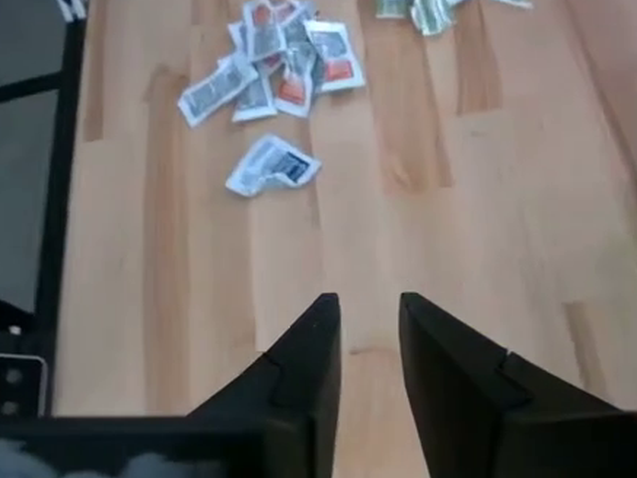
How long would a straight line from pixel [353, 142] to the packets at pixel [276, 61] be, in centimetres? around 8.7 centimetres
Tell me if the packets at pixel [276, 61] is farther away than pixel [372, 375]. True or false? true
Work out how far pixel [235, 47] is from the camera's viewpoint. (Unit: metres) around 0.365 metres
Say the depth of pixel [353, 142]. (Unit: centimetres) around 31.7 centimetres
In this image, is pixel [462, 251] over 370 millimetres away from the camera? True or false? false
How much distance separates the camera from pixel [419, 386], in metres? around 0.097 metres
